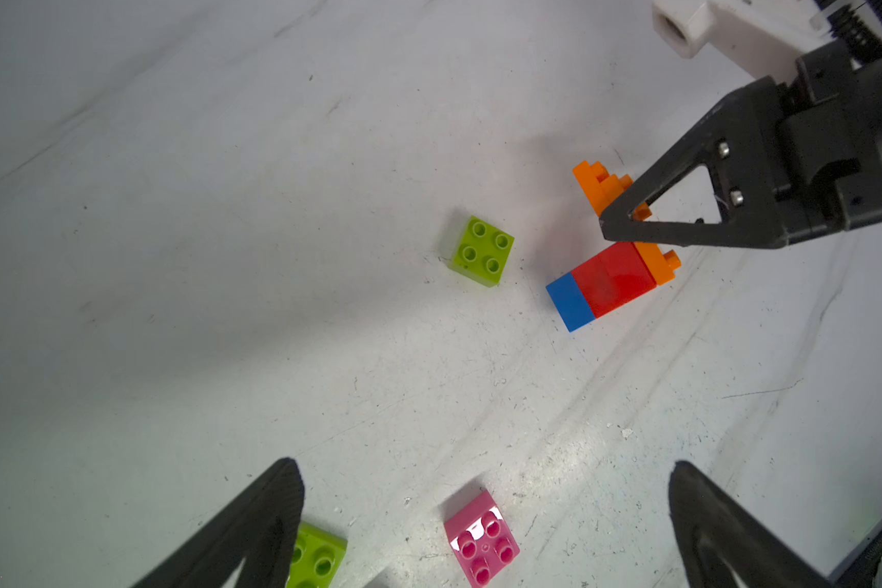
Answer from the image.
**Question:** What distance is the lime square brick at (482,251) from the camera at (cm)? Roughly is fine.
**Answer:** Approximately 21 centimetres.

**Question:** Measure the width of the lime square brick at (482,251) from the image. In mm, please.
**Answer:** Approximately 31 millimetres.

